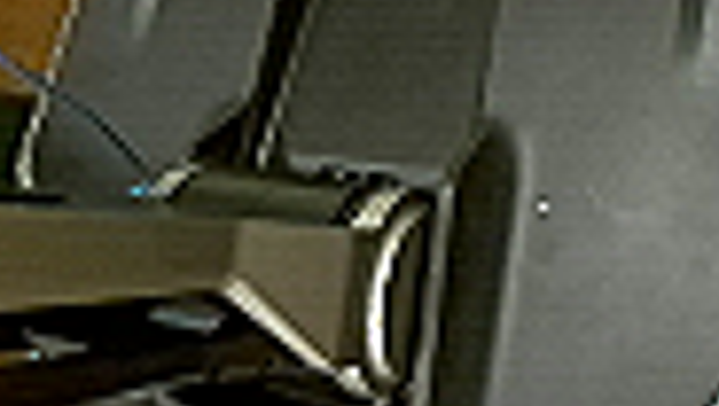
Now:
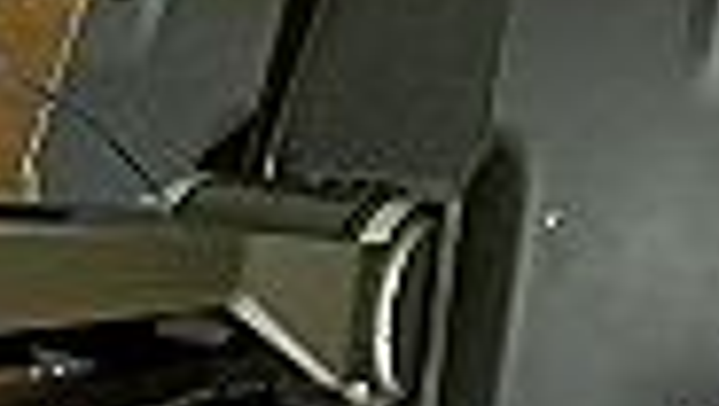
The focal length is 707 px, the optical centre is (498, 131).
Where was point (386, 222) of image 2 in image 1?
[379, 208]
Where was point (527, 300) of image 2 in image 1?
[520, 287]
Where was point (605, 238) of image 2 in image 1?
[597, 224]
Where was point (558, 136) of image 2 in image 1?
[550, 124]
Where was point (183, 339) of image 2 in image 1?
[175, 324]
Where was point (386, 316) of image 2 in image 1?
[379, 301]
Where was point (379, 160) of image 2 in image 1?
[371, 148]
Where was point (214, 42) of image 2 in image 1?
[208, 34]
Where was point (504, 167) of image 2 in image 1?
[496, 154]
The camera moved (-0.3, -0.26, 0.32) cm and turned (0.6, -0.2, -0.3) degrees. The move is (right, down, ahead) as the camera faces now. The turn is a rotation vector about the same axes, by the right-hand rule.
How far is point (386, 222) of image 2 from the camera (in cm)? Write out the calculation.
Same point in image 1: (379, 208)
Lens distortion: small
Without the rotation = (379, 208) rotated by (-0.6, 0.2, 0.3) degrees = (381, 215)
Parallax in y = 215 - 222 = -7 px, too small to triangulate
Depth by eye ~ 39.4 cm
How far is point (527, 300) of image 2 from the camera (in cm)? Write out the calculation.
Same point in image 1: (520, 287)
Lens distortion: small
Without the rotation = (520, 287) rotated by (-0.6, 0.2, 0.3) degrees = (522, 295)
Parallax in x = 522 - 527 = -5 px, too small to triangulate
Depth by eye ~ 43.5 cm
